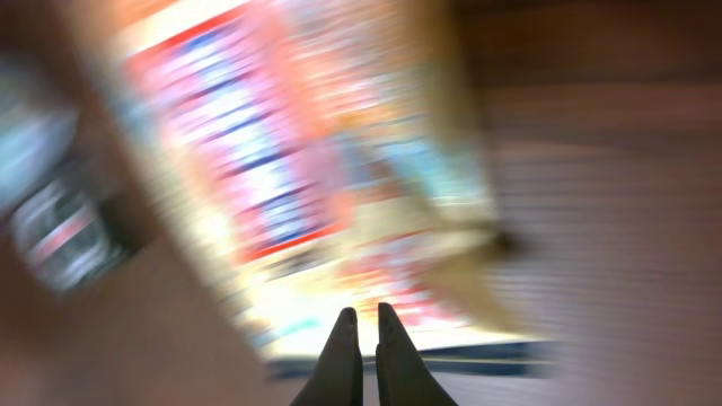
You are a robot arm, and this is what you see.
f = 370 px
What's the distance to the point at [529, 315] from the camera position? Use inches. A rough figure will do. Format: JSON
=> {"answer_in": 6}
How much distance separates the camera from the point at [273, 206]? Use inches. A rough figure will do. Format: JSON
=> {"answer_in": 7}
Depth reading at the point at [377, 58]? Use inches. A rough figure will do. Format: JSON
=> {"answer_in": 5}
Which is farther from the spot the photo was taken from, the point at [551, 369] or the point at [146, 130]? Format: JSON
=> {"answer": "point at [146, 130]"}
